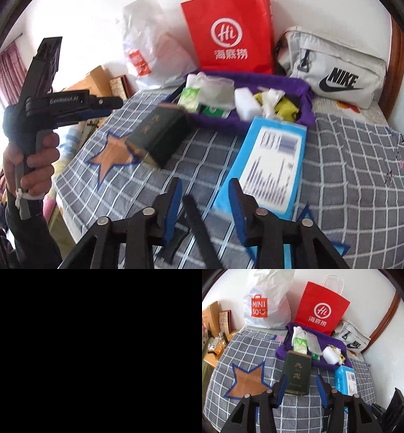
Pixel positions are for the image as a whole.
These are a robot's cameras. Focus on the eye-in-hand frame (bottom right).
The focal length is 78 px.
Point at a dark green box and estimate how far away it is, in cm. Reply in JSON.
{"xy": [298, 372], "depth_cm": 20.4}
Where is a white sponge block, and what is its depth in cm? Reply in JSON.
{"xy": [329, 355], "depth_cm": 32.2}
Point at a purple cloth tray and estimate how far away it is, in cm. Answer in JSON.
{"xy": [335, 342], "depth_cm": 43.7}
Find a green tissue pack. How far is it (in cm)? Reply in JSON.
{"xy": [300, 346], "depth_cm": 29.6}
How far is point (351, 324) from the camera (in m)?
0.374
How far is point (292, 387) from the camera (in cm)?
17.6
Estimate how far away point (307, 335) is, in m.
0.338
